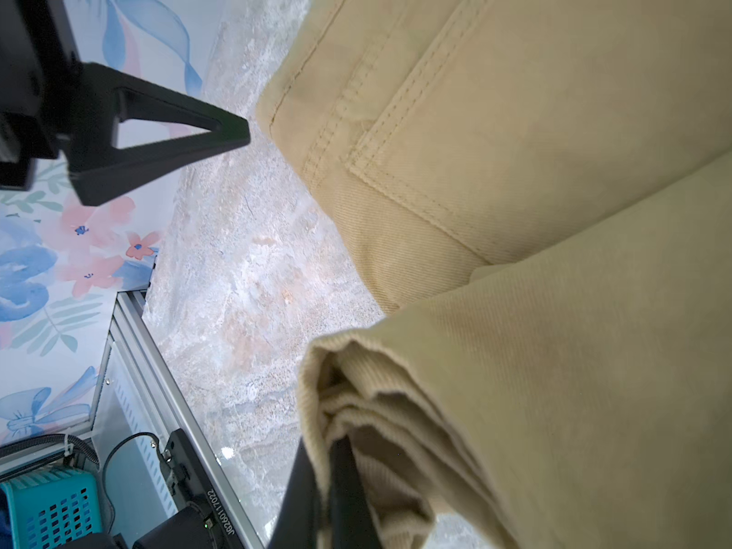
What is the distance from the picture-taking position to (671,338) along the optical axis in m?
0.11

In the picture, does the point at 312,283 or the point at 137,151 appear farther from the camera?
the point at 312,283

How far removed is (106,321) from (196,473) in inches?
10.47

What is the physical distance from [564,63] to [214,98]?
26.7 centimetres

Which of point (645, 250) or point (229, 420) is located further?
point (229, 420)

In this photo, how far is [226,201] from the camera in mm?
269

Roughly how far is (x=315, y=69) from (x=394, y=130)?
0.07 m

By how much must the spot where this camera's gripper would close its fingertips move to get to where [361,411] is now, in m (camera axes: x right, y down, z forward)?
(0.008, -0.011, 0.000)

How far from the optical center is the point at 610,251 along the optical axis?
122mm

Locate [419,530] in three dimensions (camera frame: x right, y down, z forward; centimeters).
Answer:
(1.8, 8.1, 10.6)

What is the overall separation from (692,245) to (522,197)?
0.184ft

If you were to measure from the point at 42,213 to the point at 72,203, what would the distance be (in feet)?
0.09

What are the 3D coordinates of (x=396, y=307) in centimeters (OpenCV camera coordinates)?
(1.6, 1.8, 17.8)

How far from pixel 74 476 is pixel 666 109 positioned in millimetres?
744

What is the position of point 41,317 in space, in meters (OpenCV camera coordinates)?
(-0.406, 0.051, 0.341)

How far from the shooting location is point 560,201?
0.470ft

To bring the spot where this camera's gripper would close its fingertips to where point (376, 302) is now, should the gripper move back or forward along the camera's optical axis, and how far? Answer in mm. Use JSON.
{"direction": "forward", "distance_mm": 103}

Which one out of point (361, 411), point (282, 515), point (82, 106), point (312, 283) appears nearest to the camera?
point (282, 515)

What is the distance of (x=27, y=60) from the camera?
0.08 meters

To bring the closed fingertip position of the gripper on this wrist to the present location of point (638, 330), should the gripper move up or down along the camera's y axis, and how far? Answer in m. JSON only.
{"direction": "up", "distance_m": 0.033}

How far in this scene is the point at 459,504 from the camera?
106mm

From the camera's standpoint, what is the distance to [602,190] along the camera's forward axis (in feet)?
0.45

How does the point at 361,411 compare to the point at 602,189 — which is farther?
the point at 602,189

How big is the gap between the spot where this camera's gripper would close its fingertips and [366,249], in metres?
0.11

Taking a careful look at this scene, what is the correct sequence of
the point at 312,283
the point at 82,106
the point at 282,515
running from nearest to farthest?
the point at 282,515, the point at 82,106, the point at 312,283

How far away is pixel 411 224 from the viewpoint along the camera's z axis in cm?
16.8

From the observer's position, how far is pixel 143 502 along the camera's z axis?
0.38 m
